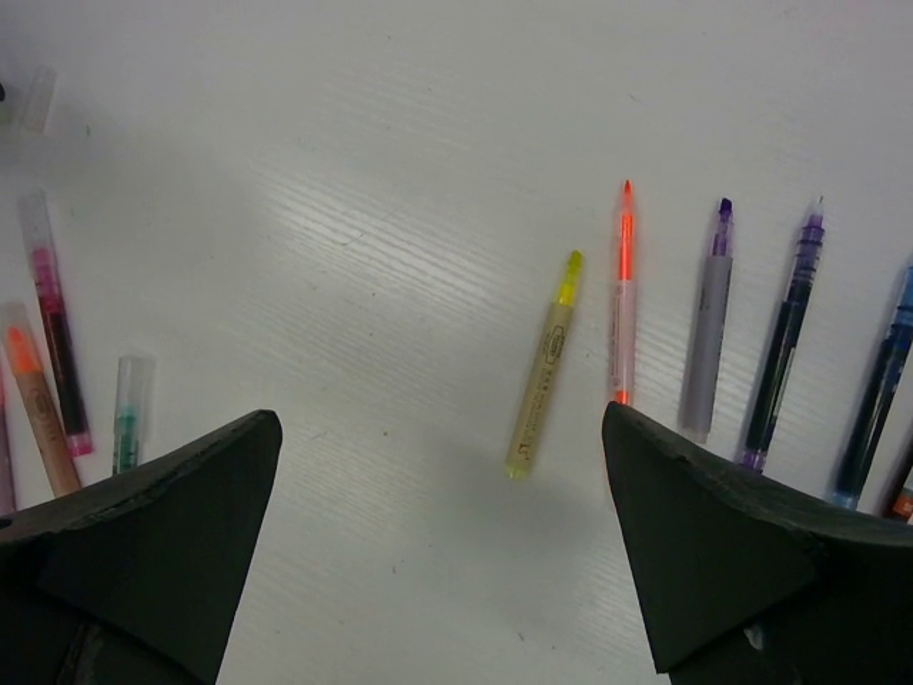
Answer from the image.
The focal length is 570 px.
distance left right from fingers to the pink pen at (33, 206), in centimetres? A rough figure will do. Approximately 22 cm left.
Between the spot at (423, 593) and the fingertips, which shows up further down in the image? In the image, the spot at (423, 593) appears further down.
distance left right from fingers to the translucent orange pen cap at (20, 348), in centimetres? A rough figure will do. Approximately 23 cm left.
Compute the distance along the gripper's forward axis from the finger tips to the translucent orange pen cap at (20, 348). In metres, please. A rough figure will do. Roughly 0.11 m ahead of the tips.
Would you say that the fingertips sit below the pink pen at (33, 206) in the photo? Yes.
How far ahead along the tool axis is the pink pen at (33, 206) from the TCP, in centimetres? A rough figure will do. Still 17 cm.
